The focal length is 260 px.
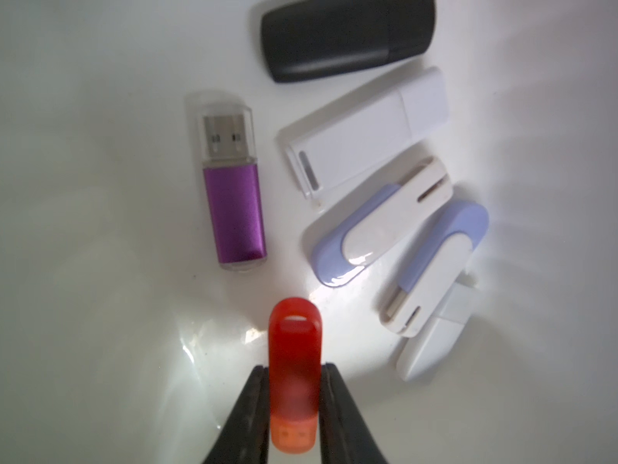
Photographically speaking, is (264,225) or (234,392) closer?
(264,225)

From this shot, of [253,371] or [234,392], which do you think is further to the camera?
[234,392]

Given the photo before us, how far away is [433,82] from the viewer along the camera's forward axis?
0.084 m

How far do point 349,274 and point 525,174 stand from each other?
2.98 inches

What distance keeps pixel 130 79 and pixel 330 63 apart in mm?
56

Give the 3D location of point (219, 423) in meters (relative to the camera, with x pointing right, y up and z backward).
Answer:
(-0.043, -0.086, -0.123)

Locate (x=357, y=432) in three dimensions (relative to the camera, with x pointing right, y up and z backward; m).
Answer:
(0.012, -0.046, -0.064)

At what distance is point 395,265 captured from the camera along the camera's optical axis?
0.111 metres

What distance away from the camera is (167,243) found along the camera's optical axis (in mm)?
89

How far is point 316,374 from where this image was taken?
0.268 ft

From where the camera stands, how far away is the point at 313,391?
83mm

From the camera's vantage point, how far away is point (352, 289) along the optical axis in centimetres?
11.2

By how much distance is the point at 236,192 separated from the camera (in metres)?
0.083

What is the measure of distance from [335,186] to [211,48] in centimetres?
5.3

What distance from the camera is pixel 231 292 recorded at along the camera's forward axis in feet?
0.336

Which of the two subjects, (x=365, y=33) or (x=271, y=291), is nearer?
(x=365, y=33)

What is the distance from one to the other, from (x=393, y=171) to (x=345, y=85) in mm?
33

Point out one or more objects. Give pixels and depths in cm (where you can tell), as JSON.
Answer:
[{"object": "purple flash drive", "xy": [237, 209], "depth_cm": 8.5}, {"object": "storage box", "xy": [50, 201]}, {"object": "red usb flash drive", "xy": [293, 342]}]
